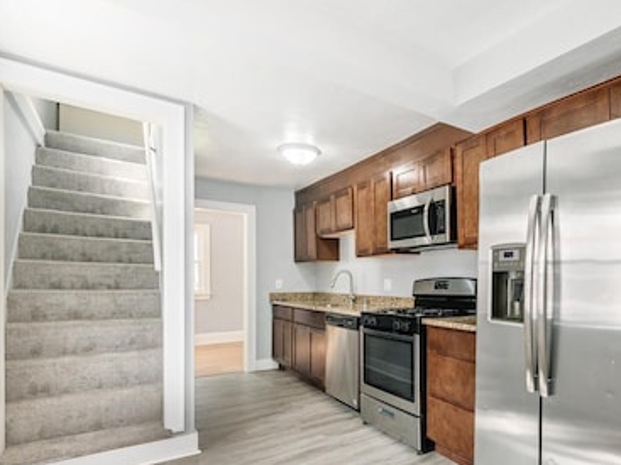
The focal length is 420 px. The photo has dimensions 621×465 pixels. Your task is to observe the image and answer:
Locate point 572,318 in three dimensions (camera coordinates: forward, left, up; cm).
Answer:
(151, -107, -35)

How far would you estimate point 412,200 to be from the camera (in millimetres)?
3452

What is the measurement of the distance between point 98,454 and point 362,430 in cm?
175

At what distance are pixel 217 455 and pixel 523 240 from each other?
2.46 meters

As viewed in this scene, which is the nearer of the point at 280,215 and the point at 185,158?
the point at 185,158

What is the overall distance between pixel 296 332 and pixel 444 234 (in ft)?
7.93

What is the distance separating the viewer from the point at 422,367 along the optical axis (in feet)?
9.05

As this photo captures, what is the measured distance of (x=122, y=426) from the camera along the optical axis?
3044 millimetres

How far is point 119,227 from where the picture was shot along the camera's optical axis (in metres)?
4.42

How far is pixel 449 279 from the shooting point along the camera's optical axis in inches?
135

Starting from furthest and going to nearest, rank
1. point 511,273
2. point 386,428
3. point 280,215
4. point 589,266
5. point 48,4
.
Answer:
point 280,215 → point 386,428 → point 48,4 → point 511,273 → point 589,266

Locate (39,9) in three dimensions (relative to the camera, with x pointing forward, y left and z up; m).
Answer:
(2.36, 1.18, 1.00)

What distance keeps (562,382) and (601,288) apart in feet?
1.43

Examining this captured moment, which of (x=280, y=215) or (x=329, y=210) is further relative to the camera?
(x=280, y=215)

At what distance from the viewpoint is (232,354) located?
22.3 feet

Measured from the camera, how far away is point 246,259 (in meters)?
5.70

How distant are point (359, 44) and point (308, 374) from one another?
11.0 feet

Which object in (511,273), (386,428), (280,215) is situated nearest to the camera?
(511,273)

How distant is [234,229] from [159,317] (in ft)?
15.6

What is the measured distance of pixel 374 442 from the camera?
2.95 metres

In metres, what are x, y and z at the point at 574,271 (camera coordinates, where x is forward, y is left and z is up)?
(1.53, -1.07, -0.15)

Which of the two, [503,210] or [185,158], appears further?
[185,158]

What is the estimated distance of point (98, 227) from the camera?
14.3 ft
